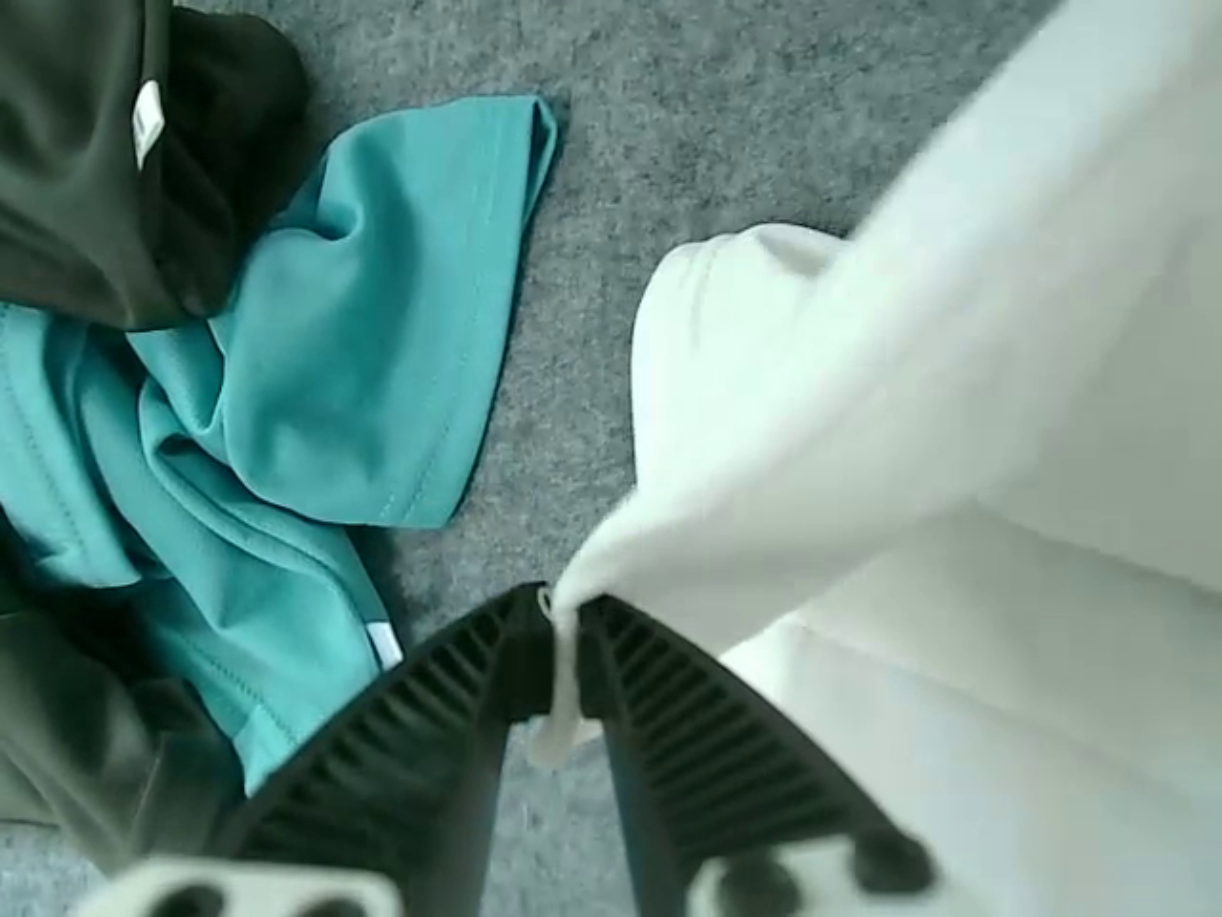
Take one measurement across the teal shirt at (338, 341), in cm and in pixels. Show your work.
Physical span ≈ 16.1 cm
Edge pixels: (89, 585), (554, 132)
Span in the image = √((554 - 89)² + (585 - 132)²) = 649 px
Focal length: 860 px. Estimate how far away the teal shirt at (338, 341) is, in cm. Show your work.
Depth = focal length · physical span / span in the image = 860 · 16.1 / 649 = 21.3 cm
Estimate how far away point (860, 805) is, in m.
0.08
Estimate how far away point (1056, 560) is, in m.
0.15
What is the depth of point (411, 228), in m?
0.22
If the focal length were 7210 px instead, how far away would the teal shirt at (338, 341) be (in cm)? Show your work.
Depth = focal length · physical span / span in the image = 7210 · 16.1 / 649 = 178.9 cm
